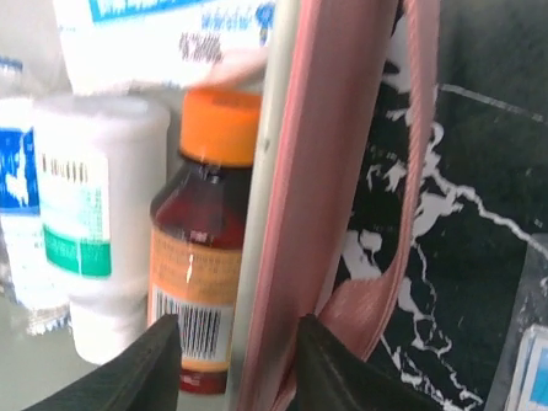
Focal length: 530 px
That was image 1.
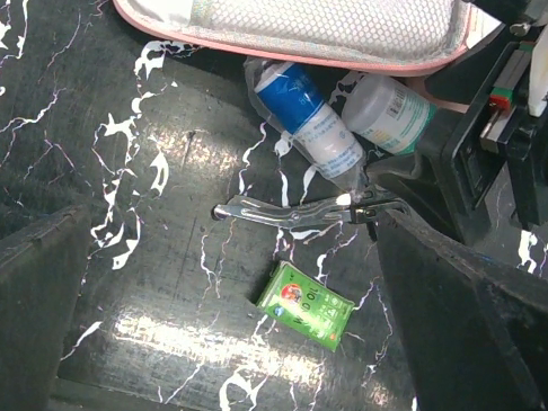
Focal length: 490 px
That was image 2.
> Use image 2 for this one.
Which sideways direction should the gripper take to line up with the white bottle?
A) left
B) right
B
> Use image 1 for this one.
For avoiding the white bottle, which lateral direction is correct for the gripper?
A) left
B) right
B
